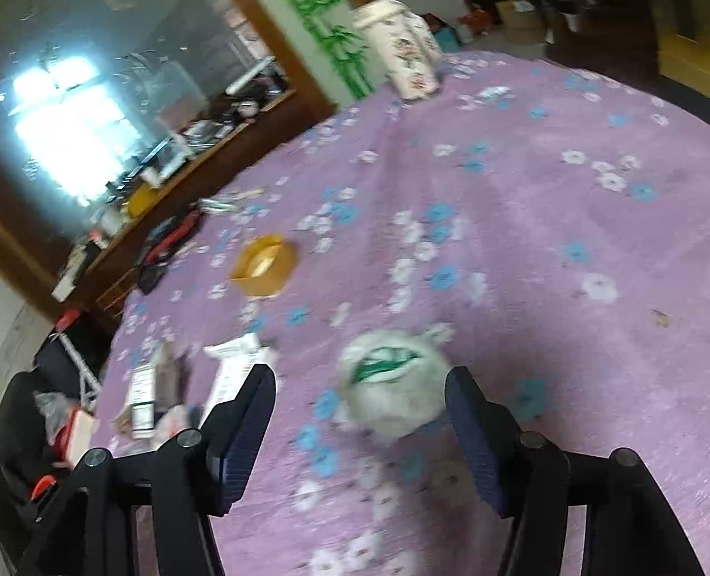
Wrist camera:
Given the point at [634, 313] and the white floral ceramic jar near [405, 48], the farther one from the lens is the white floral ceramic jar near [405, 48].
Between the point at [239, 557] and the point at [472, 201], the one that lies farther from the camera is the point at [472, 201].
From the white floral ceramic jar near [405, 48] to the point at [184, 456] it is 0.57 m.
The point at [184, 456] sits 0.07 m from the camera.
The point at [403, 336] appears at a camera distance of 0.19 m.
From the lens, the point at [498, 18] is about 2.72 m away.
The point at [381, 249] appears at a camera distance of 0.31 m.
